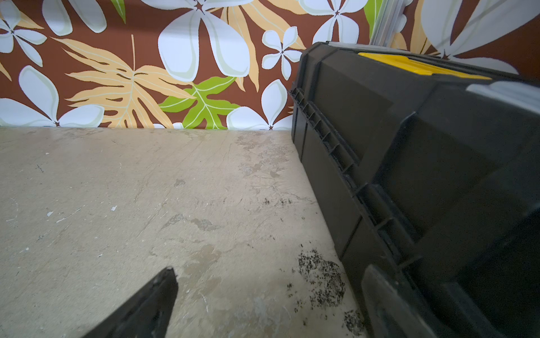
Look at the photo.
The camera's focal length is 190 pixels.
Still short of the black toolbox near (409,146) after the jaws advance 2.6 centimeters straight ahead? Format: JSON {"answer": true}
